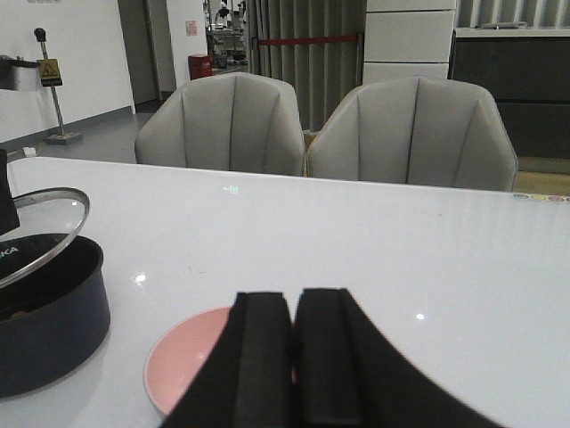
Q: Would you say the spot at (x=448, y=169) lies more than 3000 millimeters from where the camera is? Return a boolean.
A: false
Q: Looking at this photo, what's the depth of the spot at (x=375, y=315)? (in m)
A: 0.497
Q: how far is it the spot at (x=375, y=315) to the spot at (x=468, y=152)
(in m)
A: 0.674
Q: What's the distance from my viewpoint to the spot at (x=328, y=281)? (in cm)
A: 56.3
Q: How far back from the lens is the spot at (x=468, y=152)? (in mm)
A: 1031
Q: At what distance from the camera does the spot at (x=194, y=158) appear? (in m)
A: 1.271
